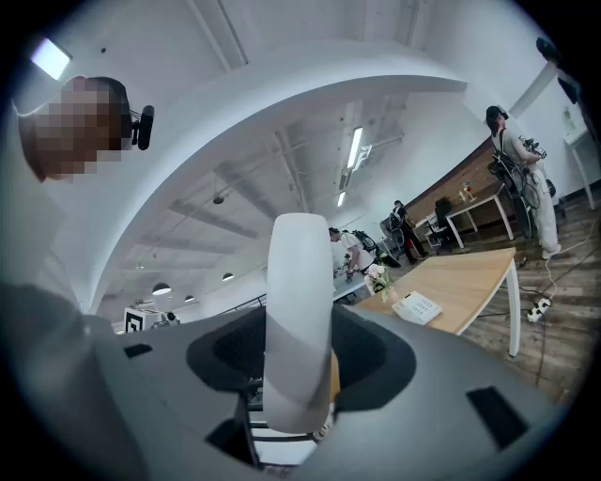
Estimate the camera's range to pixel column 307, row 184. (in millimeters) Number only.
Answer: 4379
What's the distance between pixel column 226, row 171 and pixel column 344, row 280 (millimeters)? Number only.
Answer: 3091
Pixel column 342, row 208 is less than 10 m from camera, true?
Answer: Yes.
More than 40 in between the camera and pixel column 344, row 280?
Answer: Yes.
